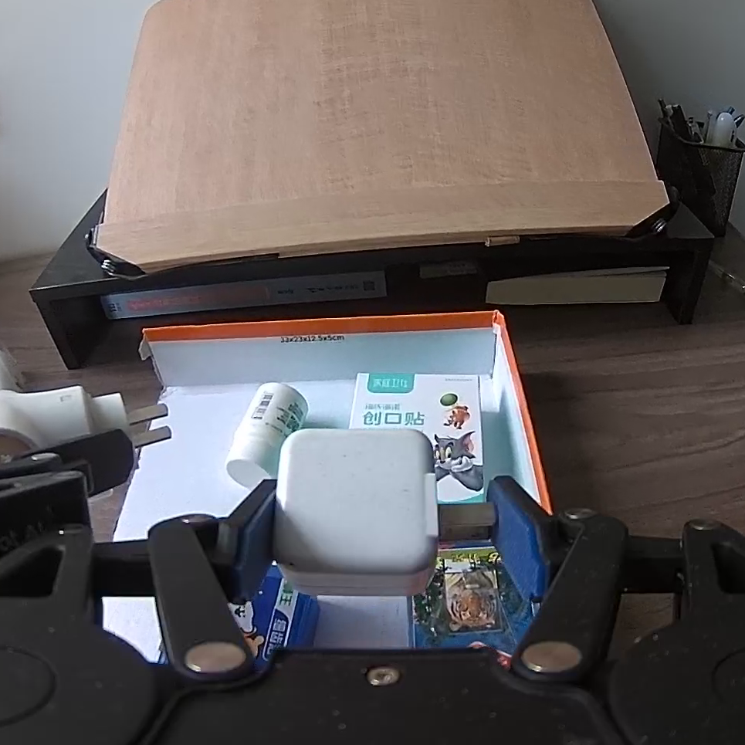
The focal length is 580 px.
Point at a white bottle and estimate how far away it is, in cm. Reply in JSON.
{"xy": [267, 429], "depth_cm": 29.8}
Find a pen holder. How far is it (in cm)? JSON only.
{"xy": [699, 176], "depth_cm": 46.5}
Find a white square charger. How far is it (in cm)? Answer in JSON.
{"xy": [353, 499], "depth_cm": 12.4}
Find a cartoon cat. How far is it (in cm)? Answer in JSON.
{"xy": [458, 464], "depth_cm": 27.3}
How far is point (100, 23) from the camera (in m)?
0.421
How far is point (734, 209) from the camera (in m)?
0.568
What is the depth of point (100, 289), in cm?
35.4
